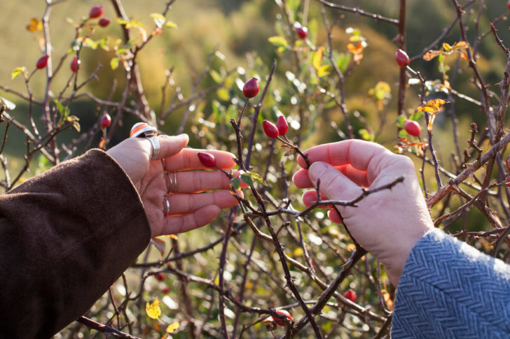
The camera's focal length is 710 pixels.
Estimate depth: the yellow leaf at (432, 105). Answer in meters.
It's roughly 0.602 meters from the lens.
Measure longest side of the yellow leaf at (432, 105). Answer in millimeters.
Roughly 30 millimeters.
